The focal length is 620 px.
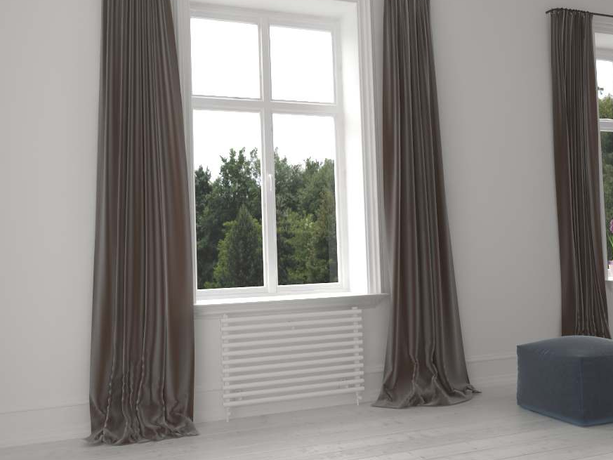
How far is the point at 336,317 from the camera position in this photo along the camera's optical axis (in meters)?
3.94

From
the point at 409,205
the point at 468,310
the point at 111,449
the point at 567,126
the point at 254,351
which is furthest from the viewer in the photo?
the point at 567,126

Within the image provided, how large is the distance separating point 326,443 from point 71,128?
2.17 m

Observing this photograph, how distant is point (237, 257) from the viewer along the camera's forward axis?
13.5ft

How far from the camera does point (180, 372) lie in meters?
3.43

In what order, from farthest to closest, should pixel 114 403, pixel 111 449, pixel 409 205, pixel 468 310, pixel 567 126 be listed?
pixel 567 126 > pixel 468 310 > pixel 409 205 > pixel 114 403 > pixel 111 449

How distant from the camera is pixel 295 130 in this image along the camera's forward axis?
4289mm

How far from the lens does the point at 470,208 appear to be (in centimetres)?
432

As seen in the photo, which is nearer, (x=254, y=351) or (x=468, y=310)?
(x=254, y=351)

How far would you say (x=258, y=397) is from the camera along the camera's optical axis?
3732mm

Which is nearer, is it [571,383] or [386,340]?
[571,383]

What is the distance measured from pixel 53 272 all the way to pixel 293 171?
168 cm

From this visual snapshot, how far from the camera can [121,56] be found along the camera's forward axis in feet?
11.3

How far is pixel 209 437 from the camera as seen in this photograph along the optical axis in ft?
10.8

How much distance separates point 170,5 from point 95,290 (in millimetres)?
1668

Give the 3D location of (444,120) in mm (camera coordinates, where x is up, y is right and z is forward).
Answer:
(757, 956, 4287)

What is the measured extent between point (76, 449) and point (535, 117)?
371cm

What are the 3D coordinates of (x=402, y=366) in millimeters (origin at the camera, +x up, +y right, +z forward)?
(-867, 610, 3946)

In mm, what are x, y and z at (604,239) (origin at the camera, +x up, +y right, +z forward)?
(-70, 2291, 4753)

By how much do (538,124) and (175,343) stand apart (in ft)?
9.94

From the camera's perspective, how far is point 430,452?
2.91m

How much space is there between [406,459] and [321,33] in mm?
2914

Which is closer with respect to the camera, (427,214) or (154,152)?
(154,152)
